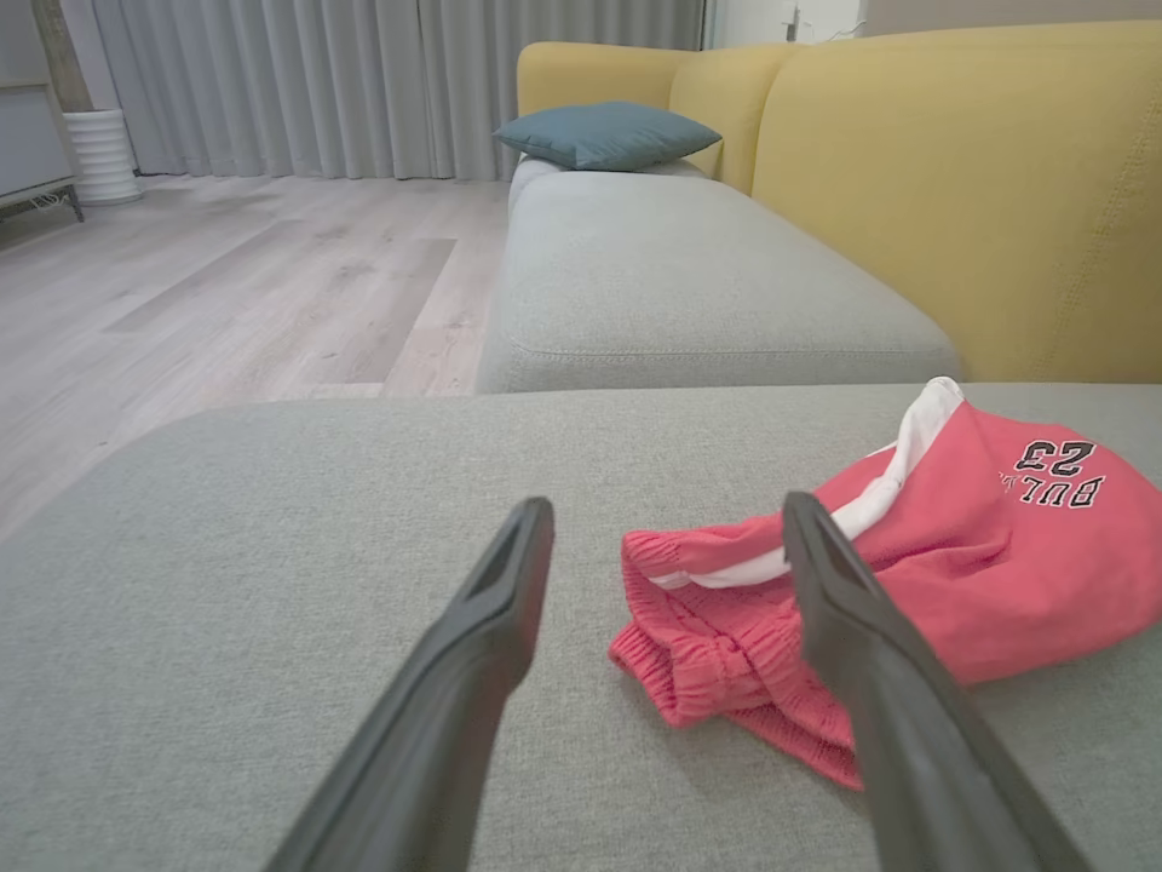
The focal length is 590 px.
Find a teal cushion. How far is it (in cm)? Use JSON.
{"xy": [613, 135], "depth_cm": 154.5}
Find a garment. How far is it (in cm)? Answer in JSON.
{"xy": [1028, 546], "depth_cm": 26.1}
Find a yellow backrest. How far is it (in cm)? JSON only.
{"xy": [1070, 173], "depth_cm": 59.2}
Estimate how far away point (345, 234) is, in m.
2.221
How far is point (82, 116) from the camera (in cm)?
227.3
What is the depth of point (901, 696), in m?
0.067
